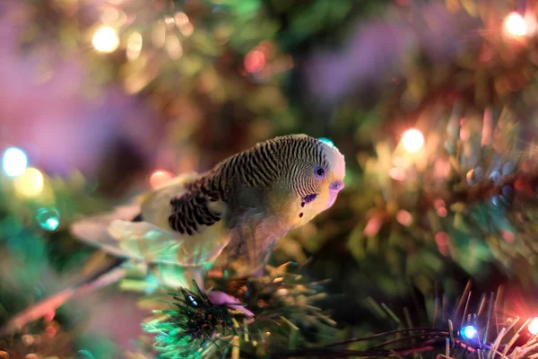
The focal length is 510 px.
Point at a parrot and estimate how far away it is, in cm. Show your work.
Position in the image: (224, 209)
Edges: (79, 239), (342, 169)
Size in pixels = √((342 - 79)² + (239 - 169)²) = 272 px
True size ≈ 10.5 cm
Distance from the camera = focal length × true size / size in pixels = 510 × 10.5 / 272 = 19.7 cm
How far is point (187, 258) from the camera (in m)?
0.201
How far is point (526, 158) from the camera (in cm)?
24.6
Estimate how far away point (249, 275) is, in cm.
21.3
